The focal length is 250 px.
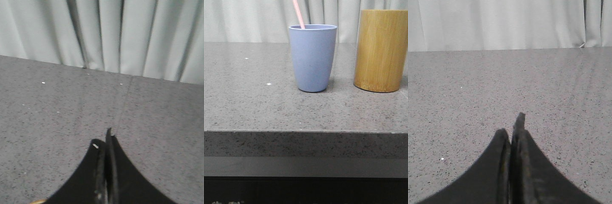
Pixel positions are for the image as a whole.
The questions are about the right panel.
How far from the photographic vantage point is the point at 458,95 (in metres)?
0.55

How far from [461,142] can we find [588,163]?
0.20m

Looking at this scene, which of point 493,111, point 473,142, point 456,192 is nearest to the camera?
point 456,192

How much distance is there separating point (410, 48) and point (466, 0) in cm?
24.4

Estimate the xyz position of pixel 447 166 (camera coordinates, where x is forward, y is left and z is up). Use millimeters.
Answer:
(359, 89, -91)

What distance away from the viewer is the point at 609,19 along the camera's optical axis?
798 millimetres

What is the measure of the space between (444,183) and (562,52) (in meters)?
0.59

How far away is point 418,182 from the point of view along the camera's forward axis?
336mm

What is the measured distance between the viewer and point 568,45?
83.9cm

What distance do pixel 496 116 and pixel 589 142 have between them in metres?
0.17

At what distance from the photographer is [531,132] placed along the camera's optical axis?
426 mm

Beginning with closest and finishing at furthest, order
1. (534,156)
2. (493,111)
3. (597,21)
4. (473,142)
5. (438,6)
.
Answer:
(534,156) < (473,142) < (493,111) < (438,6) < (597,21)

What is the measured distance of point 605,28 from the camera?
812 millimetres

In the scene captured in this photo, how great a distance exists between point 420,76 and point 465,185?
615mm

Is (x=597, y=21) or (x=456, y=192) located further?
(x=597, y=21)

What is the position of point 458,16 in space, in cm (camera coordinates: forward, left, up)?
(76.2, 15.8, 26.3)

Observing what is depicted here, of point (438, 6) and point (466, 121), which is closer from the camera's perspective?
point (466, 121)

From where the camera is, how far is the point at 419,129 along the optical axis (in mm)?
437

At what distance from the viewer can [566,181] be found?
0.08 m

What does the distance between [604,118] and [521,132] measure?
382 mm

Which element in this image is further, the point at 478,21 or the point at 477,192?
the point at 478,21

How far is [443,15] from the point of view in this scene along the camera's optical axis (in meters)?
0.76

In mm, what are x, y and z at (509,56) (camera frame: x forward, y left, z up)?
(768, 0, 142)
